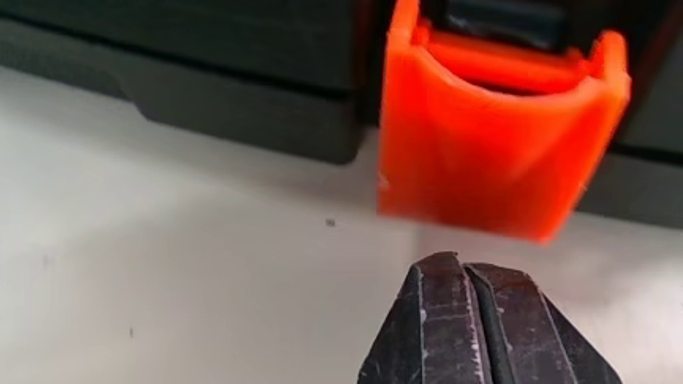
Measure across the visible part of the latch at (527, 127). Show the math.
Physical size ≈ 2.9 cm
Edges: (382, 99), (607, 143)
Apparent size = √((607 - 382)² + (143 - 99)²) = 229 px
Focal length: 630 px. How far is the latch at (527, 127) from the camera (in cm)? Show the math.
Depth = focal length × physical size / apparent size = 630 × 2.9 / 229 = 8.0 cm
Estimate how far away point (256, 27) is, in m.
0.08
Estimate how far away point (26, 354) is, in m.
0.10
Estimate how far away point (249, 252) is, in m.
0.11
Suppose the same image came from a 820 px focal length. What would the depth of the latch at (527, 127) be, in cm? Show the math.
Depth = focal length × physical size / apparent size = 820 × 2.9 / 229 = 10.4 cm
